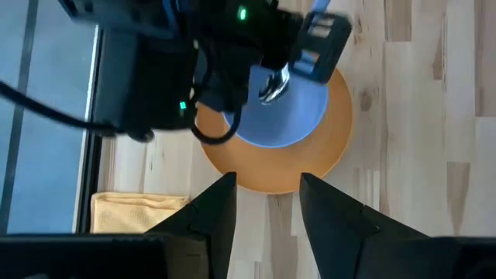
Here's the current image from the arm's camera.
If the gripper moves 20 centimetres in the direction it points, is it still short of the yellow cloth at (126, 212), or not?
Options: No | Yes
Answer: Yes
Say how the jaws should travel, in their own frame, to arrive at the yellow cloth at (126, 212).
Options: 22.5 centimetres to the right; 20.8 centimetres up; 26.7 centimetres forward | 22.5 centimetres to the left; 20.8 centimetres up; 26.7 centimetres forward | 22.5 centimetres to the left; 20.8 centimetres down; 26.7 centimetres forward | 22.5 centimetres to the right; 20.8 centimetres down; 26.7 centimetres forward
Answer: 22.5 centimetres to the left; 20.8 centimetres down; 26.7 centimetres forward
